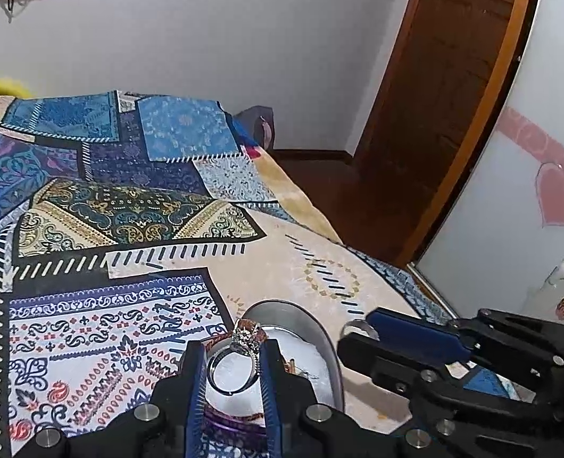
> From where this photo was taken, how far away is the stone at (247, 335)? No need to be exact. Write numbers in words.
Twenty-one centimetres
> Between the wooden door at (447, 85) and the patchwork bedspread at (106, 256), which is nearer the lens?
The patchwork bedspread
> what depth is the spot at pixel (447, 277) at
No need to be exact. Write numbers in words.
One hundred eighteen centimetres
> The spot at pixel (249, 310): less than 9.5 centimetres from camera? (yes/no)
No
> Along the camera's viewing axis, how much farther is the spot at pixel (444, 163) than the spot at pixel (145, 276)? No need to be exact. Write numbers in words.
One hundred forty-three centimetres
> How far does the spot at pixel (456, 245) lie from the point of view of this shot? No need to be exact. Write numbers in words.
One hundred thirteen centimetres
